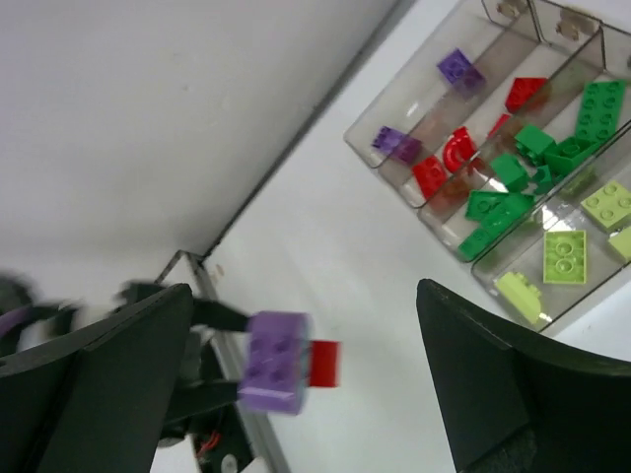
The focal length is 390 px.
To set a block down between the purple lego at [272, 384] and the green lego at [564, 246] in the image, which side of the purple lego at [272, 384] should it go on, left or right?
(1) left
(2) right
2

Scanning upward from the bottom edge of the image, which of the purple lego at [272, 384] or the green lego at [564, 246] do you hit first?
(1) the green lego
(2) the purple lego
2

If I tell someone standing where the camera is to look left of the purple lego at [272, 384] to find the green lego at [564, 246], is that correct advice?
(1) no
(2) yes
1

